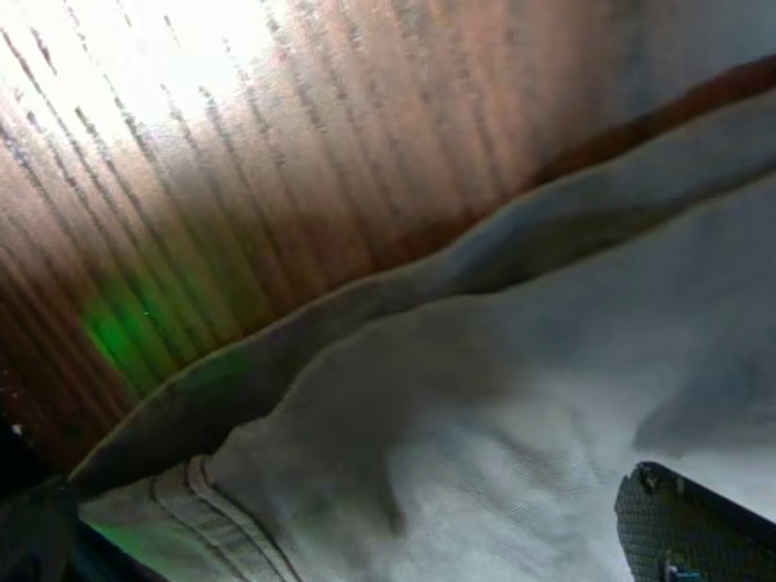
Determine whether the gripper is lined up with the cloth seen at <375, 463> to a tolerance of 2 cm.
Yes.

